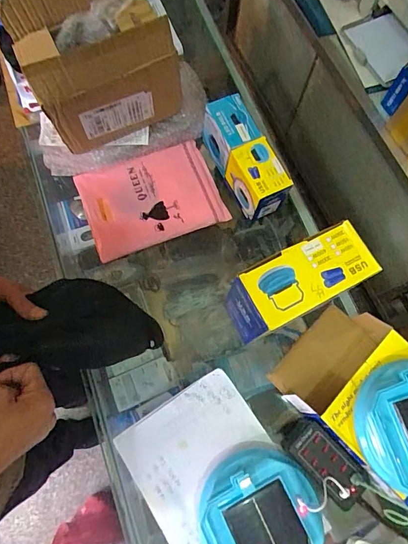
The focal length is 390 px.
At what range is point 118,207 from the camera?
734 millimetres

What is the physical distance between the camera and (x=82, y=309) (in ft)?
1.650

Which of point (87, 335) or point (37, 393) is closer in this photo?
point (37, 393)

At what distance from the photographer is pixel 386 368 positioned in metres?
0.569

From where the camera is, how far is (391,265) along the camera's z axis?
1.247 metres

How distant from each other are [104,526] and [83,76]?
1.142 metres

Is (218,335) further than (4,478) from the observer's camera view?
Yes

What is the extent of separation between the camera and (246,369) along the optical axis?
0.862 meters

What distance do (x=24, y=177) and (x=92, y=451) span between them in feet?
3.769

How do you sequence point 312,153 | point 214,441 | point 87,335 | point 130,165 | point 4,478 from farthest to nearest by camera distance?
point 312,153
point 130,165
point 214,441
point 4,478
point 87,335

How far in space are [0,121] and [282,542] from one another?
6.281ft

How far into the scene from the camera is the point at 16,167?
1690 millimetres

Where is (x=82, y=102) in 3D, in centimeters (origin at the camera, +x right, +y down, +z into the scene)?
(-19.5, -27.1, 61.2)

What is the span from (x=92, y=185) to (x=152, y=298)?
1.085 feet

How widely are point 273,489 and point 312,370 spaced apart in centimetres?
20.4

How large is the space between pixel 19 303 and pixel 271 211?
45.9 centimetres

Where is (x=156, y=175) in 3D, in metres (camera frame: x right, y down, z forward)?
(-0.096, -0.194, 0.771)

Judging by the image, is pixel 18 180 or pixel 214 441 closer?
pixel 214 441

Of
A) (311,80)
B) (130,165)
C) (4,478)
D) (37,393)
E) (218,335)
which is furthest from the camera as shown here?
(311,80)

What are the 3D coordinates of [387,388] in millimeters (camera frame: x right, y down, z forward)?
(248, 158, 531)

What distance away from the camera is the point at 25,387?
1.371ft

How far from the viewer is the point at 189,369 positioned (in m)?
0.849

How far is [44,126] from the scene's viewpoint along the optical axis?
0.754 m
